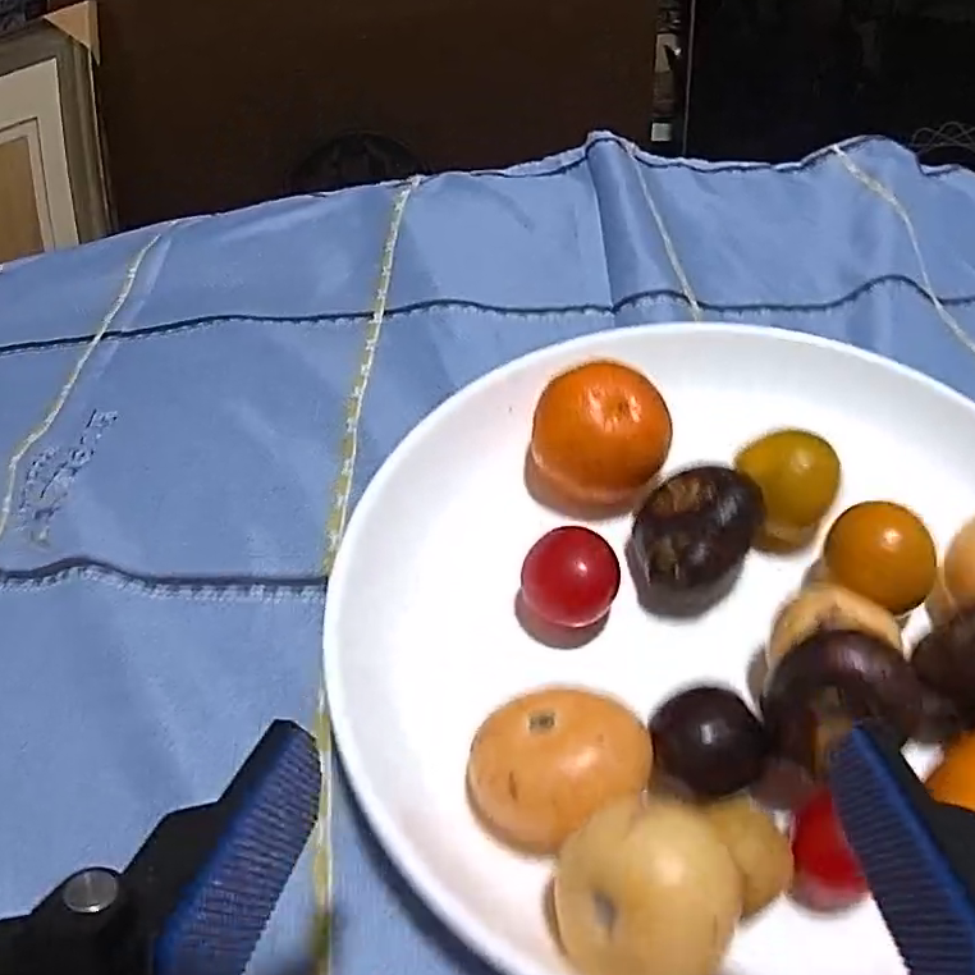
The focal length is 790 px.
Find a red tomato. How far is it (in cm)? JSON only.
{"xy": [568, 575], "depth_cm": 22.1}
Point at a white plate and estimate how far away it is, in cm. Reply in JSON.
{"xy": [447, 609], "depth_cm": 23.4}
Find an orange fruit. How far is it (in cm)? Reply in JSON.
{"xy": [880, 554], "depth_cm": 22.1}
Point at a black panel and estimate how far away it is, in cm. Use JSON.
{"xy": [918, 31], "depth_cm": 94.4}
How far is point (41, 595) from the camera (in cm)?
24.0
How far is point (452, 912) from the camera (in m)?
0.151
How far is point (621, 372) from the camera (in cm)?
25.4
